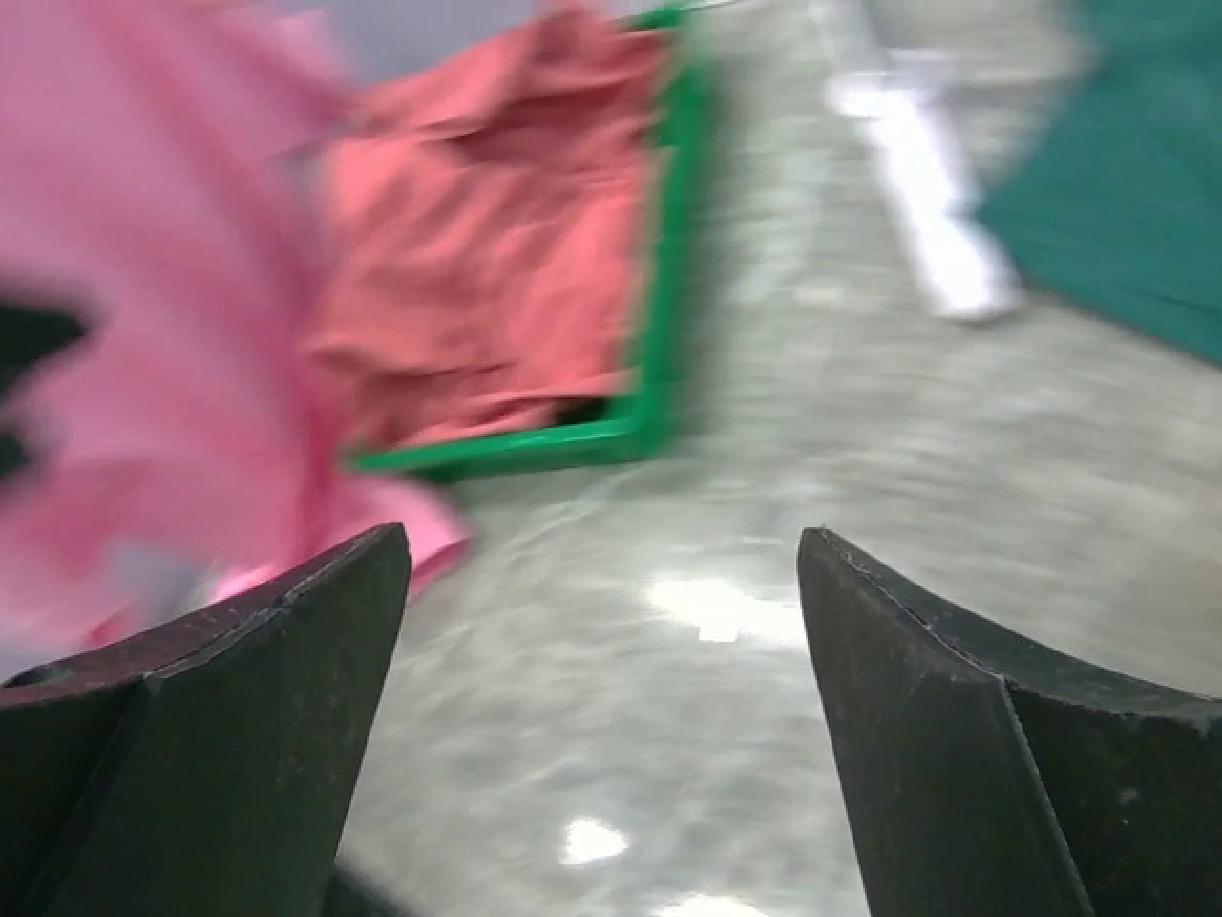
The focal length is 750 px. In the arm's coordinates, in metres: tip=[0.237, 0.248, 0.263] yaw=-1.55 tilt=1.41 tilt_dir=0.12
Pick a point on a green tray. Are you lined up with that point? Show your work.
Green tray: at (634, 425)
Spot straight below the gripper: (908, 730)
Error right in the picture ≈ -0.105 m
Error up in the picture ≈ 0.159 m
Picture right, in the arm's axes = (cos(yaw), sin(yaw)) = (cos(-1.55), sin(-1.55)) = (0.021, -1.000)
Picture up, in the arm's axes = (-sin(yaw), cos(yaw)) = (1.000, 0.021)
Move = error right * picture right + error up * picture up = -0.105 * (0.021, -1.000) + 0.159 * (1.000, 0.021) = (0.157, 0.108) m
Goal = tip + move = (0.237, 0.248) + (0.157, 0.108) = (0.394, 0.356) m
Distance to move = sqrt(0.157^2 + 0.108^2) = 0.191 m
Lined up (within 0.02 m)? 0.191 >= 0.02, so no
